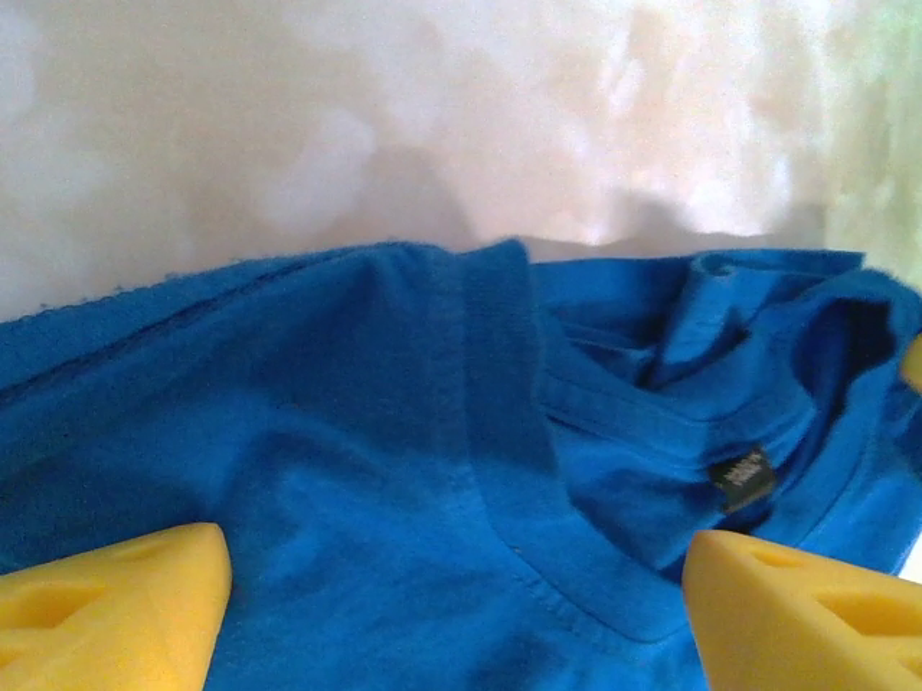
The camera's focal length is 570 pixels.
(1) Should the end effector go left or right so it's aligned with the collar?
Solution: Right
(2) So how far away from us is the small dark label in this picture in mm?
Solution: About 138 mm
(3) how far is the collar in front of gripper along the direction its pointing
(in mm)
Solution: About 39 mm
(4) teleop check: sideways distance from claw to the small dark label in mm?
Solution: Right: 70 mm
